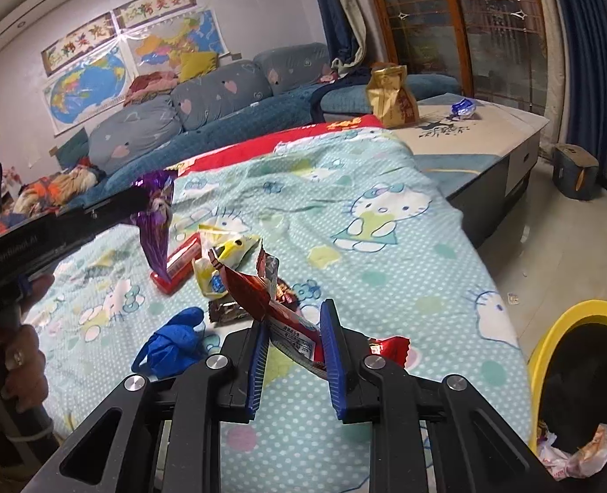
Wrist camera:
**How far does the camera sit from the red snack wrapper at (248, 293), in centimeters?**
10.8 cm

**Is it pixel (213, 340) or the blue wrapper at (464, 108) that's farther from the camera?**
the blue wrapper at (464, 108)

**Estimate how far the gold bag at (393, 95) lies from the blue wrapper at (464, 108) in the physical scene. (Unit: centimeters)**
35.2 cm

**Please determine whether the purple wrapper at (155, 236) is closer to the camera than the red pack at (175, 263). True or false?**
true

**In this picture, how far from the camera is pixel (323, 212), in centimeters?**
32.8 cm

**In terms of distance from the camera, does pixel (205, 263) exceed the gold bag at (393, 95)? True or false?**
false

